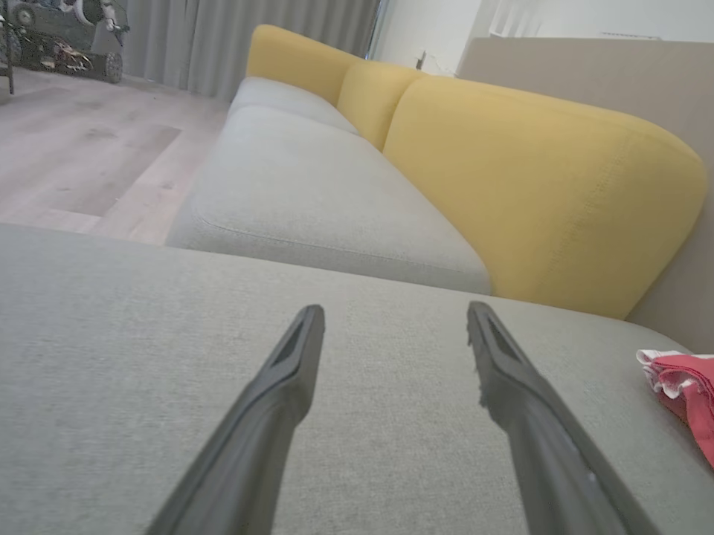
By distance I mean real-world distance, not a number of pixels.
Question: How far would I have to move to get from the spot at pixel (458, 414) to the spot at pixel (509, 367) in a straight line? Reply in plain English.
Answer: The spot at pixel (458, 414) and the spot at pixel (509, 367) sit about 20.6 centimetres from each other.

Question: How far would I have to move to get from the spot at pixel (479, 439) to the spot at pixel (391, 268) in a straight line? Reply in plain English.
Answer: The spot at pixel (479, 439) and the spot at pixel (391, 268) sit about 37.6 centimetres from each other.

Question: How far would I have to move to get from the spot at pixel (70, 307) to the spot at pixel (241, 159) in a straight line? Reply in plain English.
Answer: The spot at pixel (70, 307) and the spot at pixel (241, 159) sit about 54.0 centimetres from each other.

